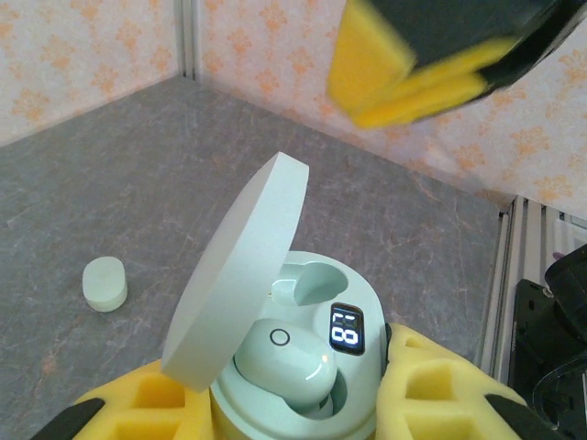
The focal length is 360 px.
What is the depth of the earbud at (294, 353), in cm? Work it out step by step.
Physical span ≈ 1.4 cm
Opposite edges: (271, 391), (308, 331)
Span in the image = √((308 - 271)² + (391 - 331)²) = 70 px
Depth = focal length · physical span / span in the image = 360 · 1.4 / 70 = 7.2 cm
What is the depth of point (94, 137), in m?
0.586
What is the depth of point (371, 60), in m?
0.129
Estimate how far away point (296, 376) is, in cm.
6.8
